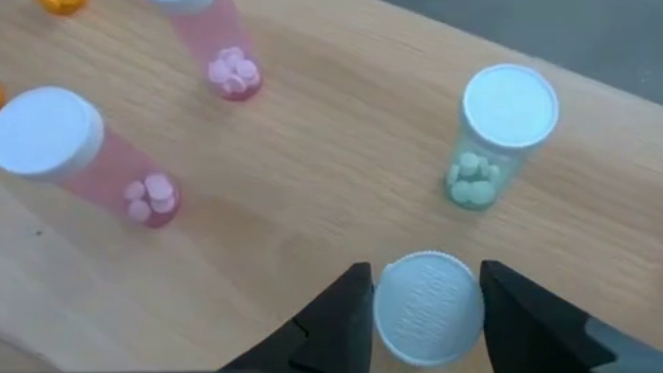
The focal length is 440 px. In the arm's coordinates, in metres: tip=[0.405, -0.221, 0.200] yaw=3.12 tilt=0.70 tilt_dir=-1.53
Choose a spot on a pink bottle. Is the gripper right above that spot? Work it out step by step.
Pink bottle: pixel (55, 146)
Going straight down, the gripper lands at: (433, 279)
Gap right in the image ≈ -0.100 m
Gap up in the image ≈ 0.033 m
Image right, in the arm's axes = (cos(yaw), sin(yaw)) = (cos(3.12), sin(3.12)) = (-1.000, 0.022)
Image up, in the arm's axes = (-sin(yaw), cos(yaw)) = (-0.022, -1.000)
Move = gap right × image right + gap up × image up = -0.100 × (-1.000, 0.022) + 0.033 × (-0.022, -1.000) = (0.099, -0.035) m
Target = tip + move = (0.405, -0.221) + (0.099, -0.035) = (0.504, -0.256) m
Length of the move = √(0.099² + (-0.035)²) = 0.105 m
Lined up (within 0.02 m)? 0.105 ≥ 0.02, so no
